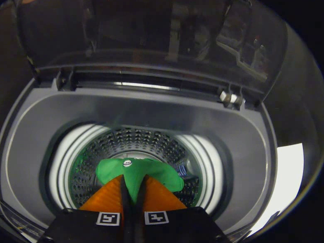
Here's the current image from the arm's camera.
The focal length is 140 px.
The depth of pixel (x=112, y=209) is 7.2 cm.
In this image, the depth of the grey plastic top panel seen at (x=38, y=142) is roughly 12.9 cm.
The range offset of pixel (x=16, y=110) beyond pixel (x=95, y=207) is 3.1 cm.
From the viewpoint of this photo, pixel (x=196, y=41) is 11.9 cm away.
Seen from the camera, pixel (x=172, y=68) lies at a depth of 14.8 cm.
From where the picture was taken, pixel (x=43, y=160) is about 13.4 cm away.
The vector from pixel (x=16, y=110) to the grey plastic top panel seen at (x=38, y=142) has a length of 6.5 cm.
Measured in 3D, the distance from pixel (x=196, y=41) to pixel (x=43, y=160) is 26.8 cm.
